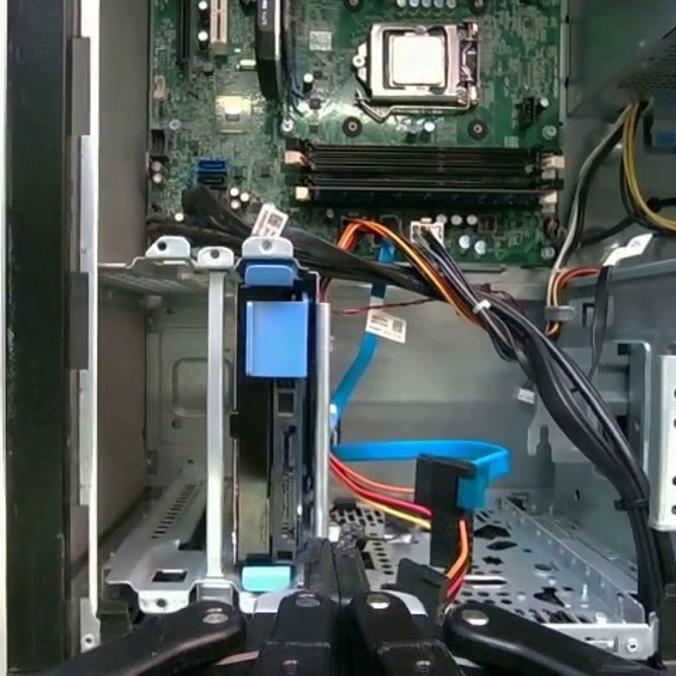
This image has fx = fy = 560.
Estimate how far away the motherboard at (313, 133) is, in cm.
32.8
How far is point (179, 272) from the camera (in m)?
0.224
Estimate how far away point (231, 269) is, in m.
0.192
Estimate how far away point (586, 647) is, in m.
0.101
